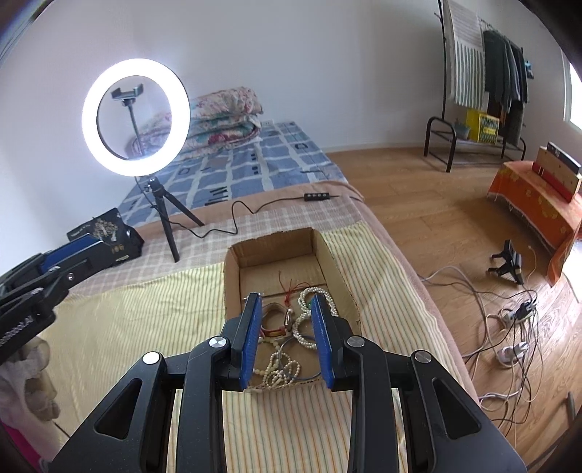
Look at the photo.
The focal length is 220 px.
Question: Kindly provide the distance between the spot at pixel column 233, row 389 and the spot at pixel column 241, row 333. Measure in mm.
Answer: About 25 mm

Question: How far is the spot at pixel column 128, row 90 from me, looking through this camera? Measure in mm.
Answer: About 261 mm

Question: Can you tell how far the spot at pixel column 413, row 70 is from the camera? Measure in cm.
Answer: About 121.2 cm

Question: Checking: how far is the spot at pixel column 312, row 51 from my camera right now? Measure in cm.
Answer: About 113.1 cm

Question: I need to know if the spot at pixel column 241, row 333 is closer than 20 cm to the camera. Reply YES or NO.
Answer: YES

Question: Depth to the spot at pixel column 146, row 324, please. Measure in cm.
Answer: About 35.7 cm

